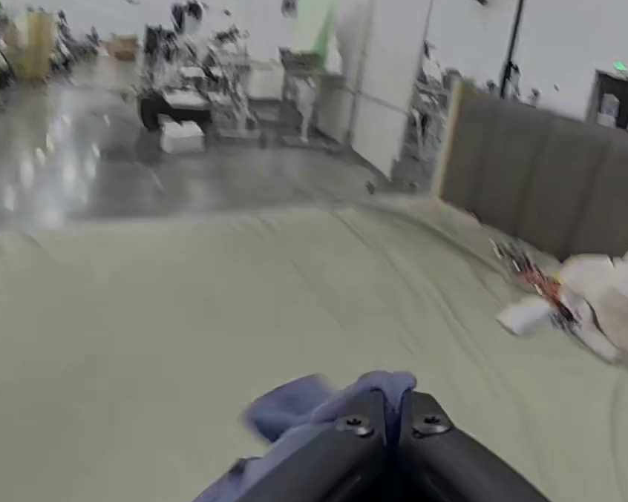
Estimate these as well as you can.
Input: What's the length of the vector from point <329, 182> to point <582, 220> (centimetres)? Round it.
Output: around 222 centimetres
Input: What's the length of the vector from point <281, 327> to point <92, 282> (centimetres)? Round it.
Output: around 33 centimetres
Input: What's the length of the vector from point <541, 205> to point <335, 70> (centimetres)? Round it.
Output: around 306 centimetres
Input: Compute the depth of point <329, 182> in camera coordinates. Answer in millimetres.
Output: around 2920 millimetres
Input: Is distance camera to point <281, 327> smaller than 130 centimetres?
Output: yes
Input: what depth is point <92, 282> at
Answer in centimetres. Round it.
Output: around 66 centimetres
